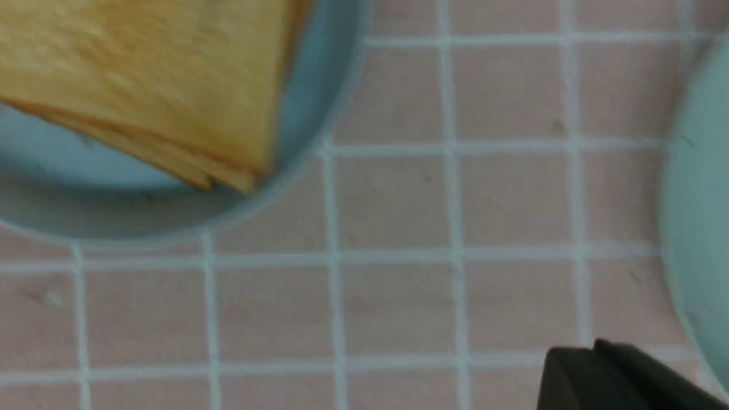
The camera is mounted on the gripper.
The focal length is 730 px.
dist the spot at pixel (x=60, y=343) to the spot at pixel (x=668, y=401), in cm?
23.6
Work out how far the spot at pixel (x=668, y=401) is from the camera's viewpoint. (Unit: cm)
10.1
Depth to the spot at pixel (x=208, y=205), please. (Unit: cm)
27.1
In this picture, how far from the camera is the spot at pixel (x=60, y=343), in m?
0.274
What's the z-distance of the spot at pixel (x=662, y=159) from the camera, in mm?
311
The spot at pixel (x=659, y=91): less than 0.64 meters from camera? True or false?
True
